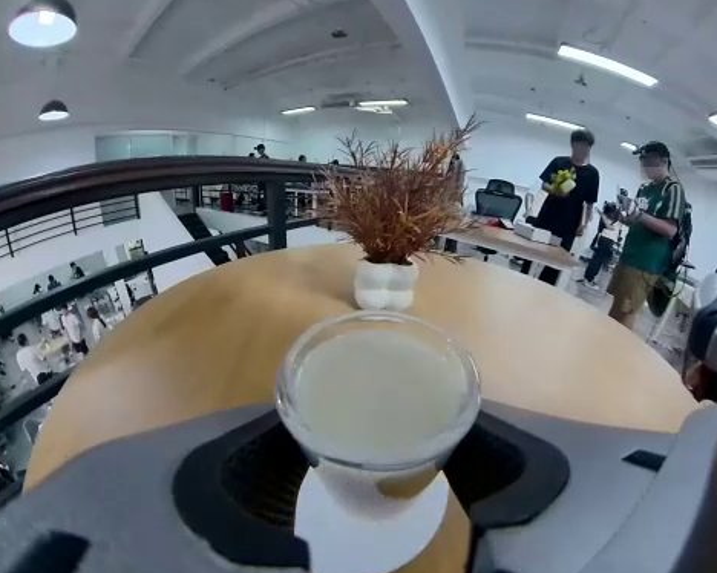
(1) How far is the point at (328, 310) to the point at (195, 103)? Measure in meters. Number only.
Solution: 7.190
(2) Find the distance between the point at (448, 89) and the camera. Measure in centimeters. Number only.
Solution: 210.8
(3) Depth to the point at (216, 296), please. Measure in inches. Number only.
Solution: 14.0
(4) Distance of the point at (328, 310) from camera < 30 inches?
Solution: yes
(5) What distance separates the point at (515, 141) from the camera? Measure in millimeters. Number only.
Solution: 4433
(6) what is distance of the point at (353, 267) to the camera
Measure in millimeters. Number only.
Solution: 532
